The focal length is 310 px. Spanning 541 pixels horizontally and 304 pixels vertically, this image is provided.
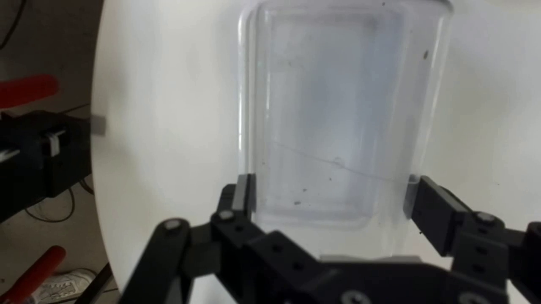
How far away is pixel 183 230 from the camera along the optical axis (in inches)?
4.17

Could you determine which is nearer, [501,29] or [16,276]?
[501,29]

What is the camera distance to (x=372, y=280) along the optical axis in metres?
0.089

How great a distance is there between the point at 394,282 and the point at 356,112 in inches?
5.73

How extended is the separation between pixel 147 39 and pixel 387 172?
0.192 metres

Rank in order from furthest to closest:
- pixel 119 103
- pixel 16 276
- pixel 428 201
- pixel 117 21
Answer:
1. pixel 16 276
2. pixel 119 103
3. pixel 117 21
4. pixel 428 201

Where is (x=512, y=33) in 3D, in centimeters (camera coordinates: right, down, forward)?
(15.0, -7.5, 19.3)

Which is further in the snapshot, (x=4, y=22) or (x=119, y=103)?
(x=4, y=22)

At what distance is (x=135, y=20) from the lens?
21.3cm

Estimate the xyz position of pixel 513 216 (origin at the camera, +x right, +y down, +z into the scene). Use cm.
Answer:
(18.2, 4.8, 23.4)

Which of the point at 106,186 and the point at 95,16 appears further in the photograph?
the point at 95,16

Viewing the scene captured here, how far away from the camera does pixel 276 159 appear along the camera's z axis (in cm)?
23.4

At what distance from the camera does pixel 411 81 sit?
199 mm

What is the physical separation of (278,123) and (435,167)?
0.392 feet

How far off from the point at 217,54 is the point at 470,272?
0.623 ft

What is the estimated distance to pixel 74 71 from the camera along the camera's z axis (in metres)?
1.044

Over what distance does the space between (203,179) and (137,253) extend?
0.340ft

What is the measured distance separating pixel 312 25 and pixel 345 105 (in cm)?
5.7

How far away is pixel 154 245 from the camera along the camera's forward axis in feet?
0.327

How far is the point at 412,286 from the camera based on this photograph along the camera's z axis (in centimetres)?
8.7

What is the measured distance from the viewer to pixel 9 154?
18.6cm

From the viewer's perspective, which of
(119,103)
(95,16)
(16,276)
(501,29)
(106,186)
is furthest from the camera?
(16,276)

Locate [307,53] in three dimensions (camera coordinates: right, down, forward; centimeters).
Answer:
(2.4, -6.6, 20.7)
